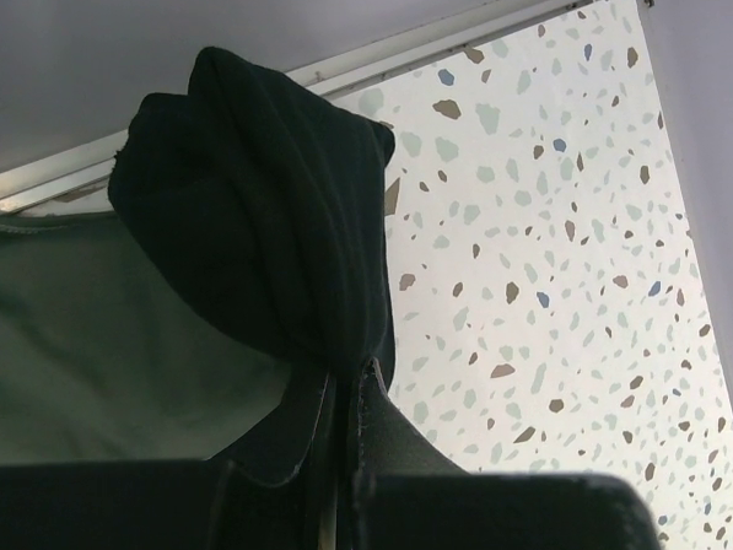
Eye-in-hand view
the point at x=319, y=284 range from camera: 14.1 cm
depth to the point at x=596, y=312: 47.9 cm
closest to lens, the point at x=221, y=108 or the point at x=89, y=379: The point at x=221, y=108
